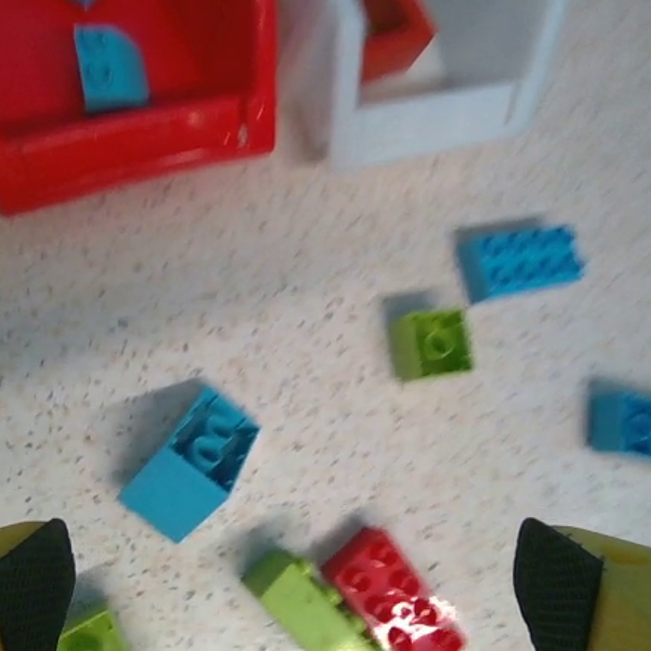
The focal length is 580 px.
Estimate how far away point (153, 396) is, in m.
0.25
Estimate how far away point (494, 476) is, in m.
0.29
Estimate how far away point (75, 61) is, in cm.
26.7
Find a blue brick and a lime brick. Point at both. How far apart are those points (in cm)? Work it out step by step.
Blue brick: at (190, 461), depth ≈ 22.5 cm
Lime brick: at (314, 624), depth ≈ 22.5 cm
Gap in the image plane ≈ 8.0 cm
Depth gap = 22.5 - 22.5 = 0.0 cm
Total distance = sqrt(gap in the image plane^2 + depth gap^2) = sqrt(8.0^2 + 0.0^2) = 8.0 cm
